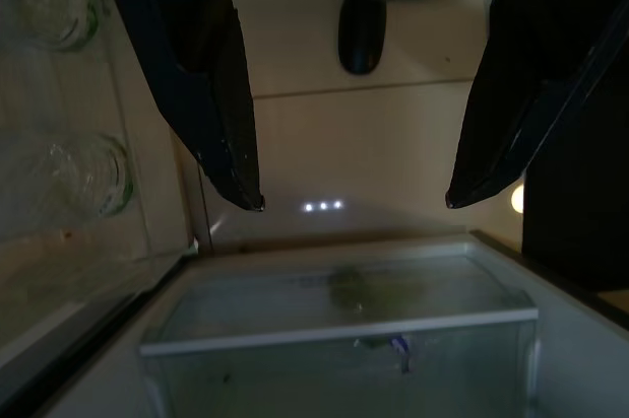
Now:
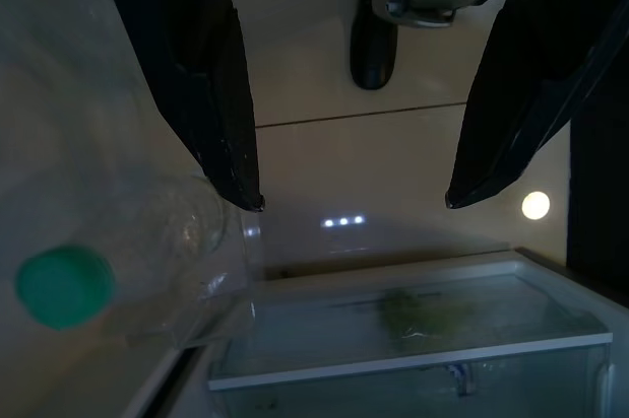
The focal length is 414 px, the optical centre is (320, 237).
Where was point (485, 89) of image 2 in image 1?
on the gripper
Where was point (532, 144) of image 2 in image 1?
on the gripper
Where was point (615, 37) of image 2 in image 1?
on the gripper
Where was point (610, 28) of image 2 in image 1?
on the gripper
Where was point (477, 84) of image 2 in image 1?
on the gripper
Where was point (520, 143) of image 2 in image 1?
on the gripper
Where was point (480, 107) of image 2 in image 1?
on the gripper
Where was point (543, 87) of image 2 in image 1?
on the gripper
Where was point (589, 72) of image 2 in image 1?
on the gripper
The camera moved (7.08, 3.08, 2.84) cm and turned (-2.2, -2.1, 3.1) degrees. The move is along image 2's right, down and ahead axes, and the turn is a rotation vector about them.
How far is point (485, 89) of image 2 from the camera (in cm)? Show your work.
Same point in image 1: it moves with the camera, so can't triangulate
Estimated depth ≈ 8.6 cm
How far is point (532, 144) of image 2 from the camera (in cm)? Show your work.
Same point in image 1: it moves with the camera, so can't triangulate
Estimated depth ≈ 7.7 cm
